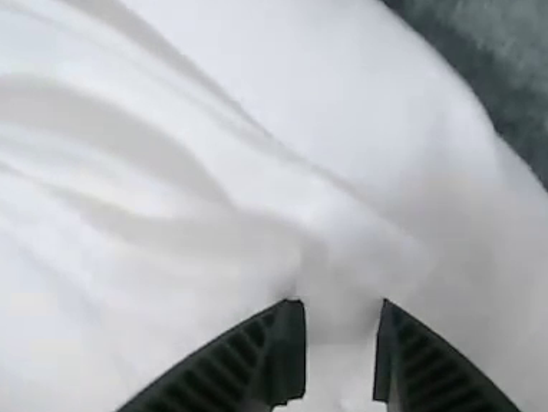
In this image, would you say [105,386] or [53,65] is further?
[105,386]

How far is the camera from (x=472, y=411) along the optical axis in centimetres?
9.5

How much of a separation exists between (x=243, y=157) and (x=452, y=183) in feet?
0.130

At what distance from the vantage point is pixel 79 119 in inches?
4.92

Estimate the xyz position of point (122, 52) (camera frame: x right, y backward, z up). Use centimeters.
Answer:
(-2.7, -11.9, 2.7)

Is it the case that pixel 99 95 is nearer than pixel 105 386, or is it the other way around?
pixel 99 95

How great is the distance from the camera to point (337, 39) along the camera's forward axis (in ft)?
0.370

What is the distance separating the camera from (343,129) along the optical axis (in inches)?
4.63

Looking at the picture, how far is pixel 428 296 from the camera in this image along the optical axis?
0.129 m

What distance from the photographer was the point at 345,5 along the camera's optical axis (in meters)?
0.112

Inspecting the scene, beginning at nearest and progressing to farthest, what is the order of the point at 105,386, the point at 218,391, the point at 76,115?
1. the point at 218,391
2. the point at 76,115
3. the point at 105,386

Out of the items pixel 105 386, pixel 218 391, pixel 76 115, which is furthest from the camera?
pixel 105 386

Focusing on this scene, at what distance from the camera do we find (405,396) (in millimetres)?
101

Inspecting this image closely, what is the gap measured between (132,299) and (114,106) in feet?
0.135

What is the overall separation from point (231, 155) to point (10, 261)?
0.174ft

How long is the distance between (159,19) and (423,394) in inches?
3.04

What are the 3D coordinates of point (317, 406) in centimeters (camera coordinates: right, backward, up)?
(1.0, -14.3, -4.5)

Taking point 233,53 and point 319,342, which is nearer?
point 233,53

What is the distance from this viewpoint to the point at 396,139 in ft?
0.383

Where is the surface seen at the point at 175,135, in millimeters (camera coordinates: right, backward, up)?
(-18, -123, 13)

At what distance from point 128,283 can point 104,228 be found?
13 millimetres

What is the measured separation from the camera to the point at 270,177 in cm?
12.3
